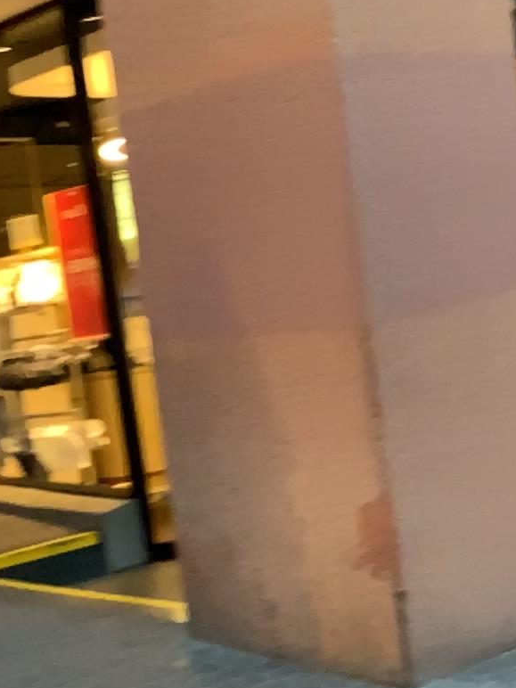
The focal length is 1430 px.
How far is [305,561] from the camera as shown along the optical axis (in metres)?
4.25

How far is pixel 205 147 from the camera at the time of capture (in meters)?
4.38

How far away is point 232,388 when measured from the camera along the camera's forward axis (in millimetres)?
4422

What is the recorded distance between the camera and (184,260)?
449cm

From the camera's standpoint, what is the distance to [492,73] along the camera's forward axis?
4717 mm

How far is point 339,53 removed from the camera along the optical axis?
13.9 feet

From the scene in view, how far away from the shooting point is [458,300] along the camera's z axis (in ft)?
14.9

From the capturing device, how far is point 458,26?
4.65 metres

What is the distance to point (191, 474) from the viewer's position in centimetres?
458
